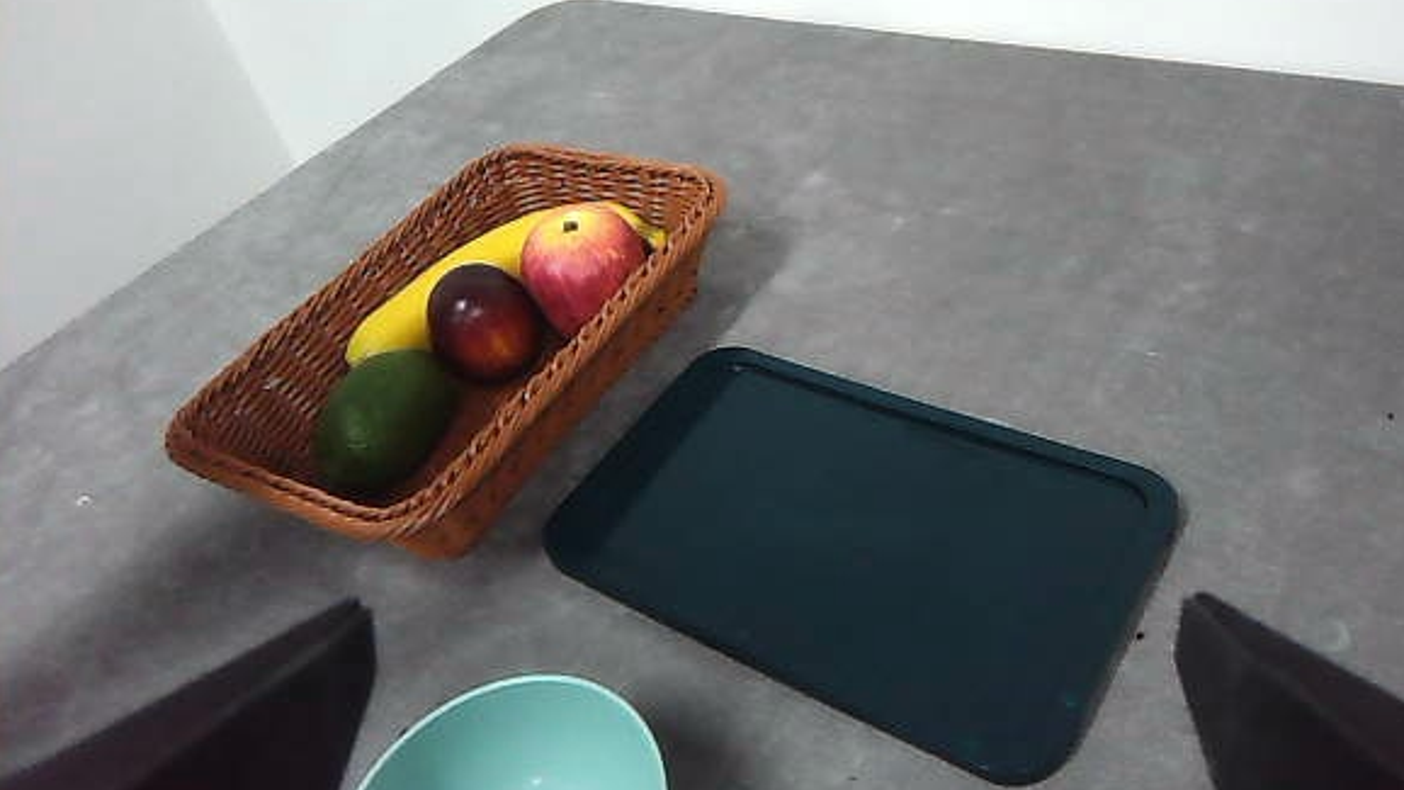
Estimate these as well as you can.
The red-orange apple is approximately 68 mm in width.
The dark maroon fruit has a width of 58 mm.
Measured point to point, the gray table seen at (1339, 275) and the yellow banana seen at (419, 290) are 500 mm apart.
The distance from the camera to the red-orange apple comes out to 589 mm.
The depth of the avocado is 556 mm.
